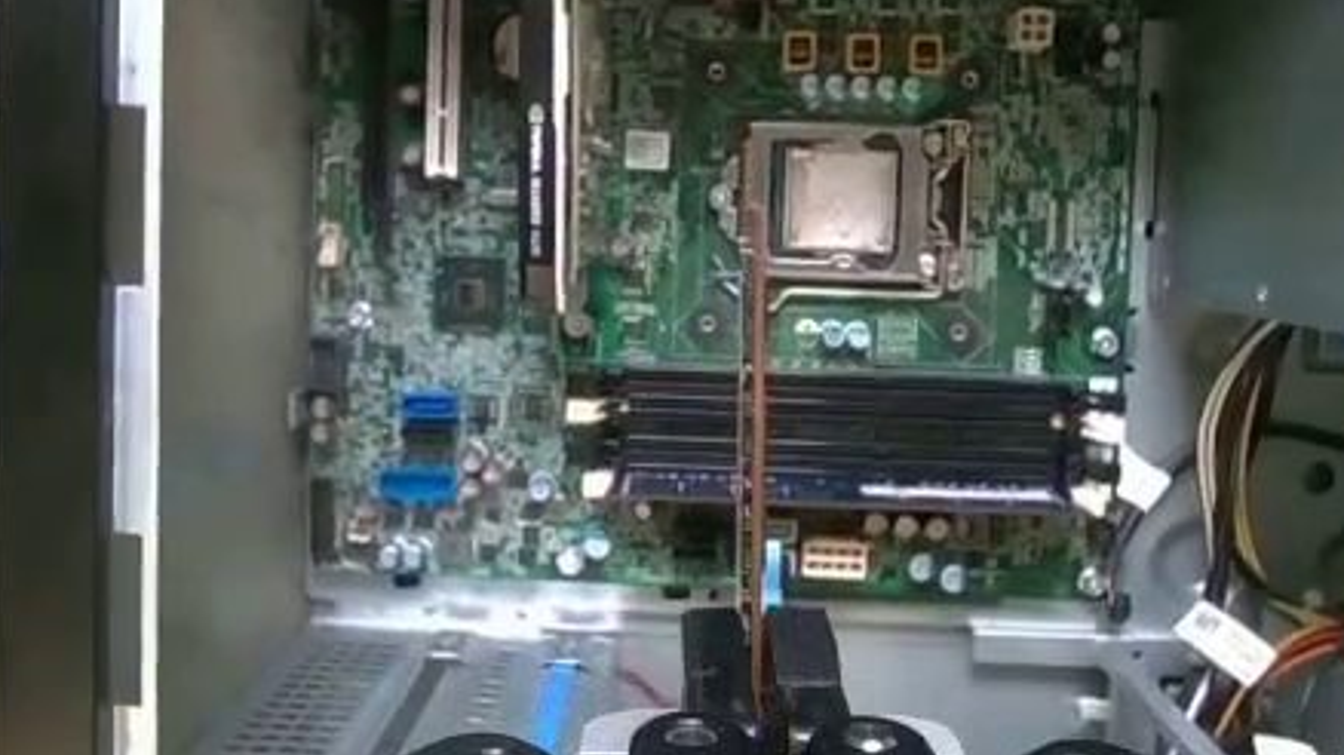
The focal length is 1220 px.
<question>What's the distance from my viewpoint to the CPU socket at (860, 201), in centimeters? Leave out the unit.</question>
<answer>35.6</answer>
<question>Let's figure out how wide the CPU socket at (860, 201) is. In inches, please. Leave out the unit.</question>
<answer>2.3</answer>
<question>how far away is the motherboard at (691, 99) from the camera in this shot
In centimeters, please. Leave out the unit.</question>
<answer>36.1</answer>
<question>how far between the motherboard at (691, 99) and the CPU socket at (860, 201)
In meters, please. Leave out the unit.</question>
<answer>0.058</answer>
